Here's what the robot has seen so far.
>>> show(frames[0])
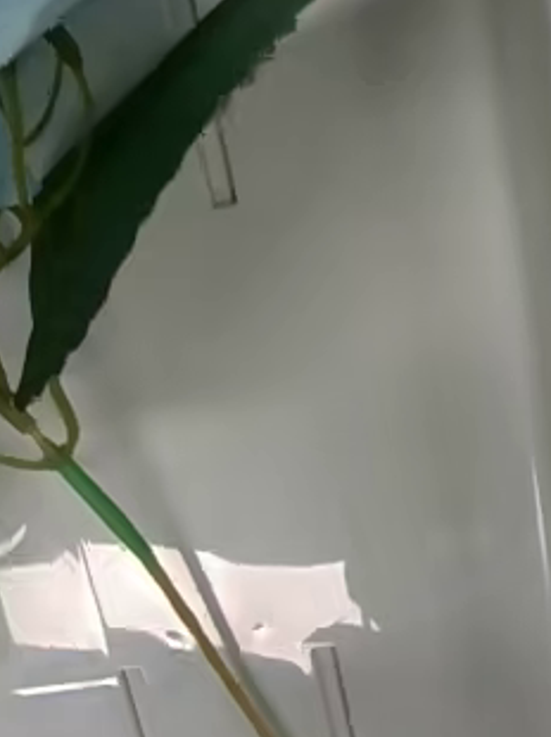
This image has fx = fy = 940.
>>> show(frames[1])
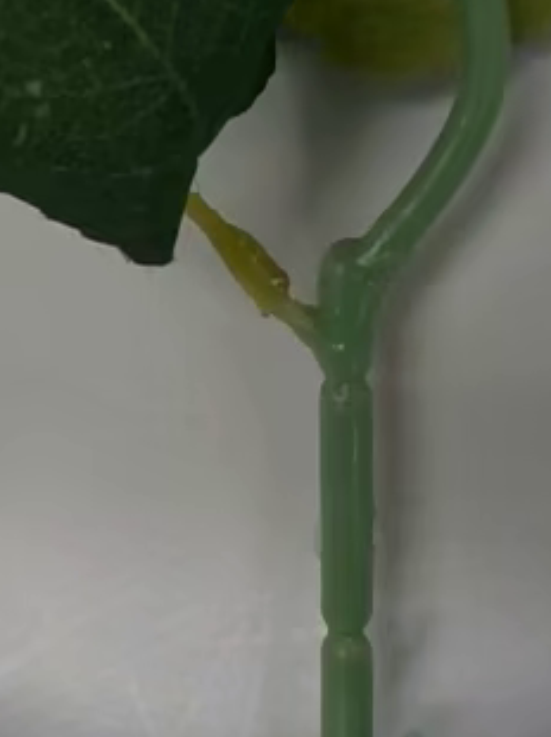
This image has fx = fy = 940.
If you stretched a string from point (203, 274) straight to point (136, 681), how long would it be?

5.7 cm

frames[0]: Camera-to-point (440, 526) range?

20.7 cm

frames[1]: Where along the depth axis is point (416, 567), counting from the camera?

11.8 cm

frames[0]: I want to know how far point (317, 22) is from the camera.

17.7 cm

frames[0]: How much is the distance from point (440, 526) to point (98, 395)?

7.9 cm

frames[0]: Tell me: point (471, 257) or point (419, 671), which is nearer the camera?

Point (471, 257)

